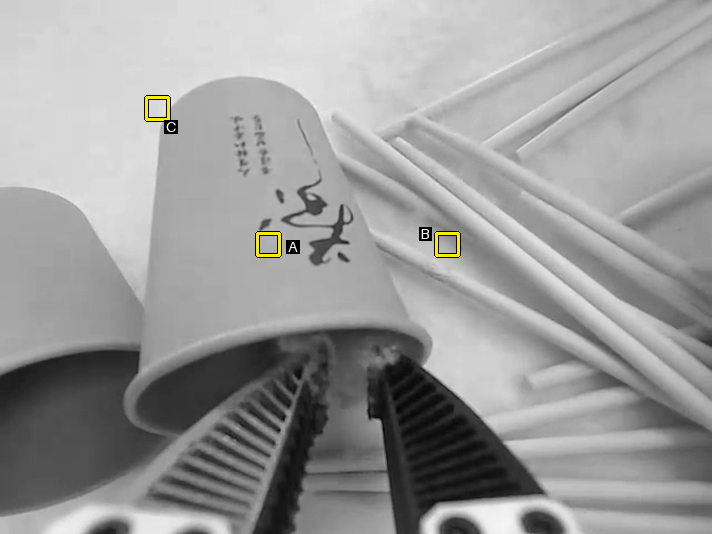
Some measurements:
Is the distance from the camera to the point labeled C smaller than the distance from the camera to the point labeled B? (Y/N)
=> N.
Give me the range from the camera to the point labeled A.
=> Roughly 103 millimetres.
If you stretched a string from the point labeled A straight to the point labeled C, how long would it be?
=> Approximately 116 millimetres.
